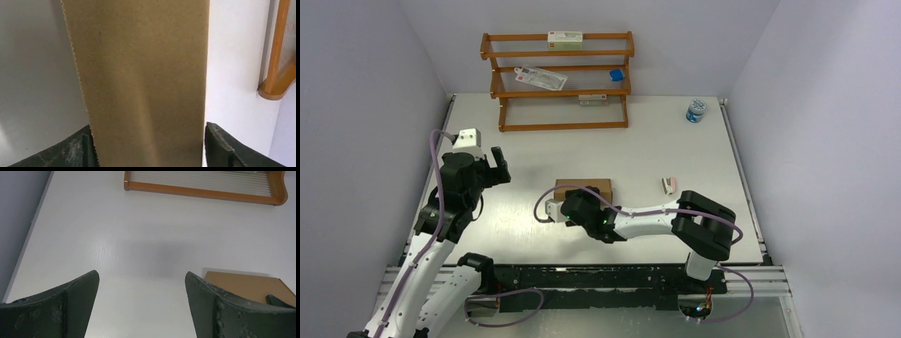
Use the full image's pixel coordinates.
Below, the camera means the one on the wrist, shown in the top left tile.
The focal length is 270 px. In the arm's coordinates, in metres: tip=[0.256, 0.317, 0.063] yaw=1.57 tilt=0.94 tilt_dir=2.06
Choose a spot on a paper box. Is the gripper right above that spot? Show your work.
Paper box: pixel (139, 40)
Going straight down, the gripper lands at: (93, 98)
Gap right in the image ≈ -0.022 m (as if seen from straight overhead; perspective puts the point's pixel right of the landing spot)
Gap up in the image ≈ 0.057 m
Image right, in the arm's axes = (cos(yaw), sin(yaw)) = (cos(1.57), sin(1.57)) = (0.001, 1.000)
Image up, in the arm's axes = (-sin(yaw), cos(yaw)) = (-1.000, 0.001)
Move = gap right × image right + gap up × image up = -0.022 × (0.001, 1.000) + 0.057 × (-1.000, 0.001) = (-0.057, -0.022) m
Target = tip + move = (0.256, 0.317) + (-0.057, -0.022) = (0.199, 0.295) m
Distance to move = √((-0.057)² + (-0.022)²) = 0.061 m
Lined up (within 0.02 m)? 0.061 ≥ 0.02, so no
